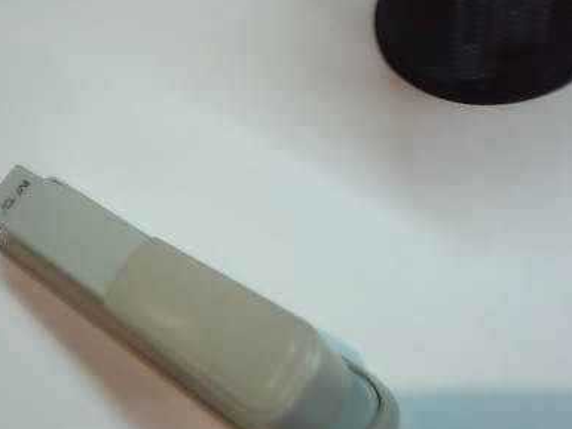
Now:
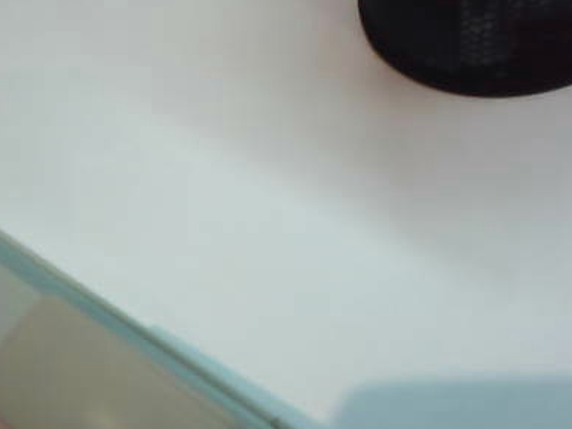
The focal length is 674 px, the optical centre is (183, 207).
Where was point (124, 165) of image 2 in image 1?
[182, 144]
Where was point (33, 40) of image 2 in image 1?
[100, 36]
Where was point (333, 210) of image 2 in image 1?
[352, 184]
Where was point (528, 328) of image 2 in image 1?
[494, 273]
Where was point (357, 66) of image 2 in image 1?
[373, 72]
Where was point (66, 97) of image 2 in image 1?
[131, 86]
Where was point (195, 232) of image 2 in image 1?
[242, 198]
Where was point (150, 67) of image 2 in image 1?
[203, 64]
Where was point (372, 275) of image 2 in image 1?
[381, 233]
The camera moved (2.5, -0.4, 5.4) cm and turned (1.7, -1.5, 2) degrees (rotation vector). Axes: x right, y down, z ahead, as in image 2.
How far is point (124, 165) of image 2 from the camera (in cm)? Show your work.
Same point in image 1: (182, 144)
Lens distortion: small
With the camera's turn undone = (182, 144) rotated by (-1.7, 1.5, -2) degrees = (198, 164)
Parallax in x = 198 − 124 = 74 px
Pixels from centre = 198 − 183 = 15 px
Depth = (focal length × move right − pixels from centre × move ahead) ÷ parallax = (674 × 2.5 − 15 × 5.4) ÷ 74 = (1685 − 81) ÷ 74 = 1604 ÷ 74 = 21.7 cm
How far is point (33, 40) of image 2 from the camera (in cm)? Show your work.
Same point in image 1: (100, 36)
Lens distortion: small
With the camera's turn undone = (100, 36) rotated by (-1.7, 1.5, -2) degrees = (113, 60)
Parallax in x = 113 − 33 = 80 px
Pixels from centre = 113 − 183 = -70 px
Depth = (focal length × move right − pixels from centre × move ahead) ÷ parallax = (674 × 2.5 − (-70) × 5.4) ÷ 80 = (1685 − (-378)) ÷ 80 = 2063 ÷ 80 = 25.8 cm
